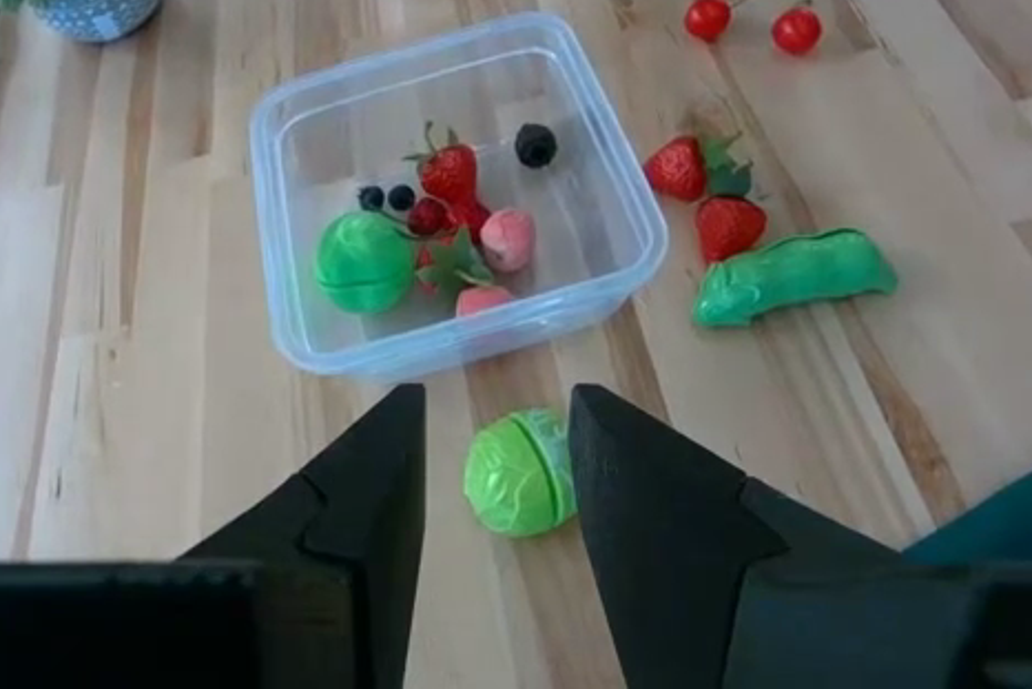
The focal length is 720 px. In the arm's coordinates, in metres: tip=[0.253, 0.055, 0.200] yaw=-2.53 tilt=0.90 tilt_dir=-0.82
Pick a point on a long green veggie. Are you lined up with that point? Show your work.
Long green veggie: at (811, 266)
Spot straight below the gripper: (571, 615)
Gap right in the picture ≈ 0.121 m
Gap up in the picture ≈ 0.138 m
Picture right, in the arm's axes = (cos(yaw), sin(yaw)) = (cos(-2.53), sin(-2.53)) = (-0.819, -0.574)
Picture up, in the arm's axes = (-sin(yaw), cos(yaw)) = (0.574, -0.819)
Move = gap right × picture right + gap up × picture up = 0.121 × (-0.819, -0.574) + 0.138 × (0.574, -0.819) = (-0.020, -0.182) m
Target = tip + move = (0.253, 0.055) + (-0.020, -0.182) = (0.233, -0.127) m
Length of the move = √((-0.020)² + (-0.182)²) = 0.183 m
Lined up (within 0.02 m)? 0.183 ≥ 0.02, so no
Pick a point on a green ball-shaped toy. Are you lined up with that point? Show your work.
Green ball-shaped toy: at (517, 464)
Spot straight below the gripper: (571, 615)
Gap right in the picture ≈ -0.016 m
Gap up in the picture ≈ 0.052 m
Picture right, in the arm's axes = (cos(yaw), sin(yaw)) = (cos(-2.53), sin(-2.53)) = (-0.819, -0.574)
Picture up, in the arm's axes = (-sin(yaw), cos(yaw)) = (0.574, -0.819)
Move = gap right × picture right + gap up × picture up = -0.016 × (-0.819, -0.574) + 0.052 × (0.574, -0.819) = (0.043, -0.033) m
Target = tip + move = (0.253, 0.055) + (0.043, -0.033) = (0.296, 0.022) m
Length of the move = √(0.043² + (-0.033)²) = 0.054 m
Lined up (within 0.02 m)? 0.054 ≥ 0.02, so no
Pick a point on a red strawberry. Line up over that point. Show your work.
Red strawberry: at (729, 216)
Spot straight below the gripper: (571, 615)
Gap right in the picture ≈ 0.091 m
Gap up in the picture ≈ 0.168 m
Picture right, in the arm's axes = (cos(yaw), sin(yaw)) = (cos(-2.53), sin(-2.53)) = (-0.819, -0.574)
Picture up, in the arm's axes = (-sin(yaw), cos(yaw)) = (0.574, -0.819)
Move = gap right × picture right + gap up × picture up = 0.091 × (-0.819, -0.574) + 0.168 × (0.574, -0.819) = (0.022, -0.190) m
Target = tip + move = (0.253, 0.055) + (0.022, -0.190) = (0.275, -0.135) m
Length of the move = √(0.022² + (-0.190)²) = 0.191 m
Lined up to begin with (within 0.02 m)? 0.191 ≥ 0.02, so no
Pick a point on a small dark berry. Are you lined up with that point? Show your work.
Small dark berry: at (537, 145)
Spot straight below the gripper: (571, 615)
Gap right in the picture ≈ 0.003 m
Gap up in the picture ≈ 0.231 m
Picture right, in the arm's axes = (cos(yaw), sin(yaw)) = (cos(-2.53), sin(-2.53)) = (-0.819, -0.574)
Picture up, in the arm's axes = (-sin(yaw), cos(yaw)) = (0.574, -0.819)
Move = gap right × picture right + gap up × picture up = 0.003 × (-0.819, -0.574) + 0.231 × (0.574, -0.819) = (0.130, -0.191) m
Target = tip + move = (0.253, 0.055) + (0.130, -0.191) = (0.383, -0.136) m
Length of the move = √(0.130² + (-0.191)²) = 0.231 m
Lined up (within 0.02 m)? 0.231 ≥ 0.02, so no
